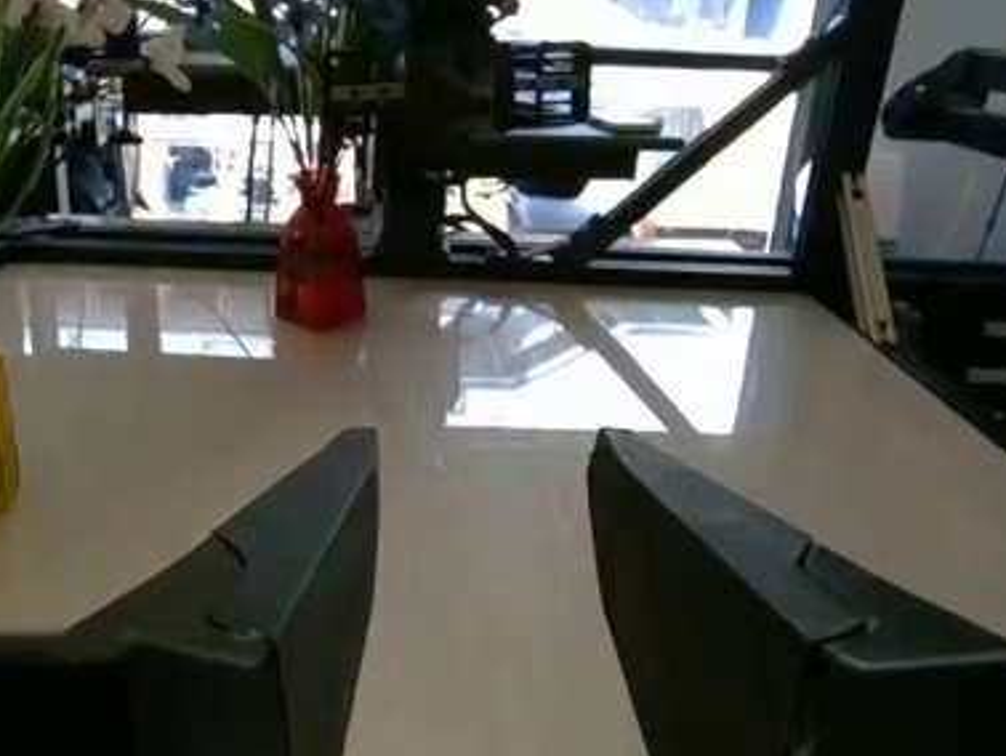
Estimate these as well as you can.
Measured end to end, the red vase is approximately 11 cm.
To fit around the red vase, the fingers should spread 6 cm.
Relative to the camera, the red vase sits at a depth of 63 cm.
